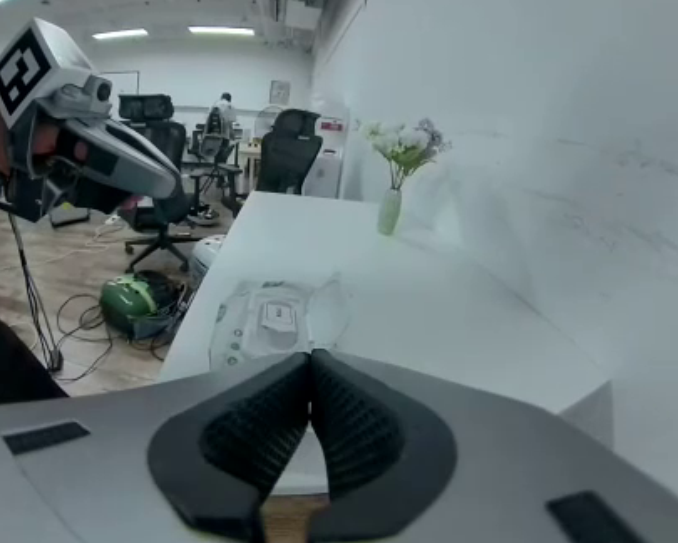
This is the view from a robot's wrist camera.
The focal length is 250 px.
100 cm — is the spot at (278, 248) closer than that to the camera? Yes.
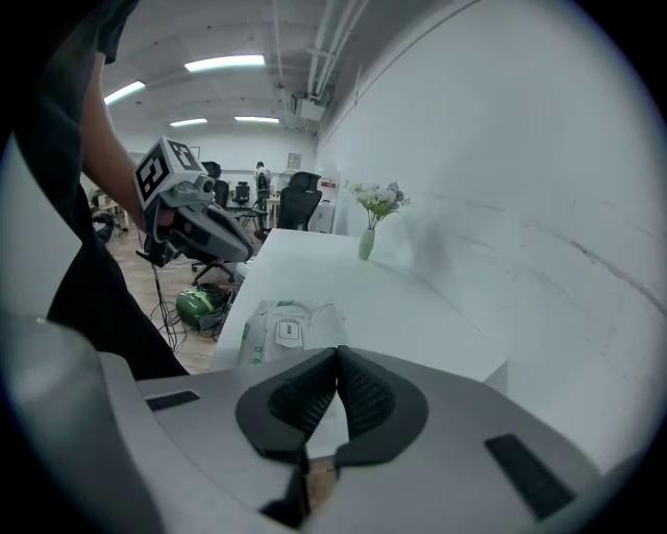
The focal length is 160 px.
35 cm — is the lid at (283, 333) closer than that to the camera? Yes.
